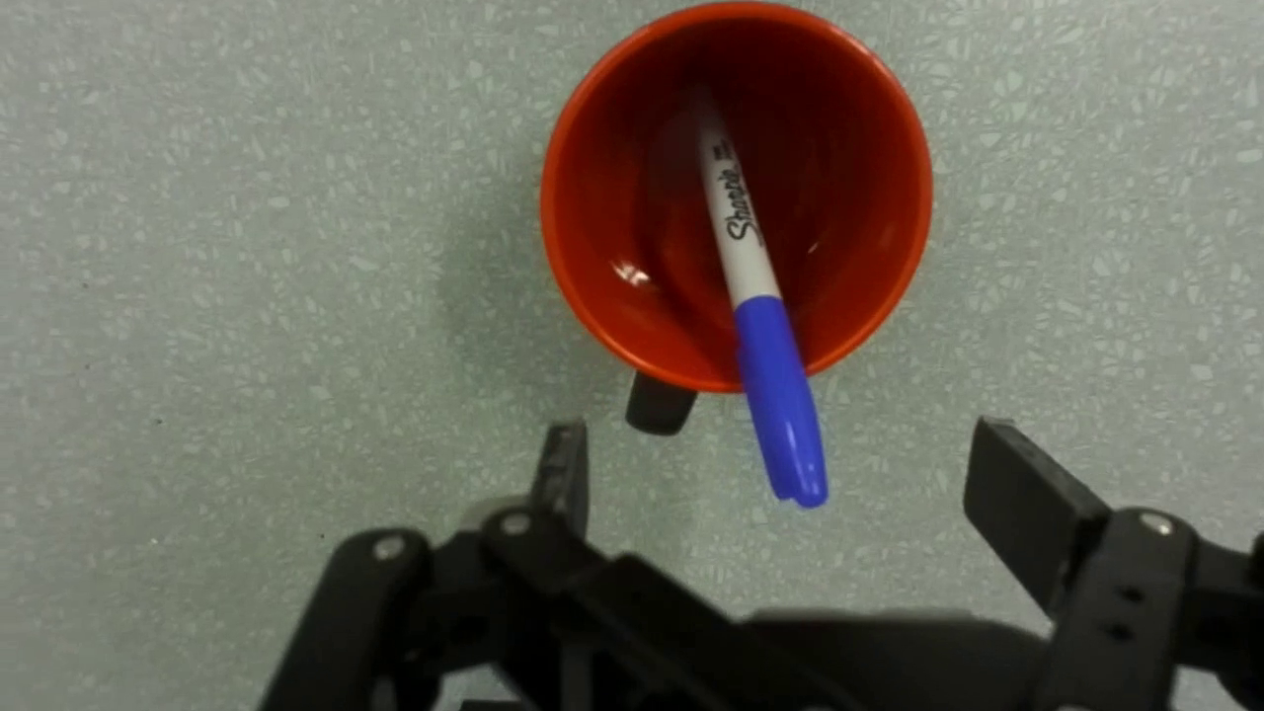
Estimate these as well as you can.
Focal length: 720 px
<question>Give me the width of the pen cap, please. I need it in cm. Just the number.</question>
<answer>1.4</answer>
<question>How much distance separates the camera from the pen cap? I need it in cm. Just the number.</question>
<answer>16.4</answer>
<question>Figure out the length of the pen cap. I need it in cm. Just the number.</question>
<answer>5.1</answer>
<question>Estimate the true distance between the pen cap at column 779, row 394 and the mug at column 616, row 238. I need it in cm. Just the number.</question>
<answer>8.5</answer>
